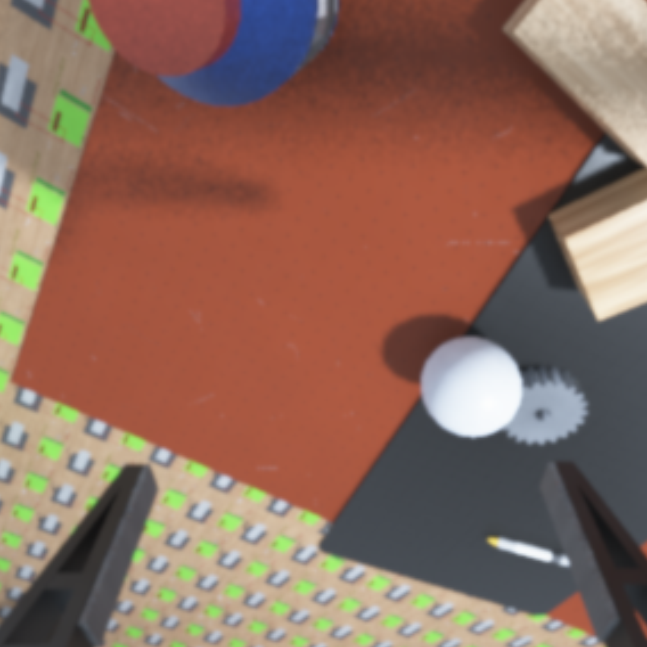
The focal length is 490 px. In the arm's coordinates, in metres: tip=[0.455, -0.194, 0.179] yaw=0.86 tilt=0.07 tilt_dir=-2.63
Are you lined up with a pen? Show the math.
Pen: pixel (529, 550)
Going straight down, the gripper lands at: (371, 216)
Error right in the picture ~ 0.140 m
Error up in the picture ~ -0.288 m
Picture right, in the arm's axes = (cos(yaw), sin(yaw)) = (cos(0.86), sin(0.86)) = (0.652, 0.758)
Picture up, in the arm's axes = (-sin(yaw), cos(yaw)) = (-0.758, 0.652)
Move = error right * picture right + error up * picture up = 0.140 * (0.652, 0.758) + (-0.288) * (-0.758, 0.652) = (0.310, -0.082) m
New position = tip + move = (0.455, -0.194) + (0.310, -0.082) = (0.765, -0.276) m
Length of the move = sqrt(0.310**2 + (-0.082)**2) = 0.321 m
Lined up (within 0.02 m)? 0.321 >= 0.02, so no
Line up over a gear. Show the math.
Gear: pixel (554, 402)
Going straight down, the gripper lands at: (371, 216)
Error right in the picture ~ 0.119 m
Error up in the picture ~ -0.112 m
Picture right, in the arm's axes = (cos(yaw), sin(yaw)) = (cos(0.86), sin(0.86)) = (0.652, 0.758)
Picture up, in the arm's axes = (-sin(yaw), cos(yaw)) = (-0.758, 0.652)
Move = error right * picture right + error up * picture up = 0.119 * (0.652, 0.758) + (-0.112) * (-0.758, 0.652) = (0.162, 0.017) m
New position = tip + move = (0.455, -0.194) + (0.162, 0.017) = (0.617, -0.177) m
Length of the move = sqrt(0.162**2 + 0.017**2) = 0.163 m
Lined up already (within 0.02 m)? 0.163 >= 0.02, so no
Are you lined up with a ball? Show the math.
Ball: pixel (470, 386)
Going straight down, the gripper lands at: (371, 216)
Error right in the picture ~ 0.056 m
Error up in the picture ~ -0.073 m
Picture right, in the arm's axes = (cos(yaw), sin(yaw)) = (cos(0.86), sin(0.86)) = (0.652, 0.758)
Picture up, in the arm's axes = (-sin(yaw), cos(yaw)) = (-0.758, 0.652)
Move = error right * picture right + error up * picture up = 0.056 * (0.652, 0.758) + (-0.073) * (-0.758, 0.652) = (0.092, -0.005) m
New position = tip + move = (0.455, -0.194) + (0.092, -0.005) = (0.547, -0.199) m
Length of the move = sqrt(0.092**2 + (-0.005)**2) = 0.092 m
Lined up (within 0.02 m)? 0.092 >= 0.02, so no
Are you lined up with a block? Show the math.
Block: pixel (616, 58)
Going straight down, the gripper lands at: (371, 216)
Error right in the picture ~ 0.097 m
Error up in the picture ~ 0.081 m
Picture right, in the arm's axes = (cos(yaw), sin(yaw)) = (cos(0.86), sin(0.86)) = (0.652, 0.758)
Picture up, in the arm's axes = (-sin(yaw), cos(yaw)) = (-0.758, 0.652)
Move = error right * picture right + error up * picture up = 0.097 * (0.652, 0.758) + 0.081 * (-0.758, 0.652) = (0.002, 0.126) m
New position = tip + move = (0.455, -0.194) + (0.002, 0.126) = (0.457, -0.068) m
Length of the move = sqrt(0.002**2 + 0.126**2) = 0.126 m
Lined up (within 0.02 m)? 0.126 >= 0.02, so no
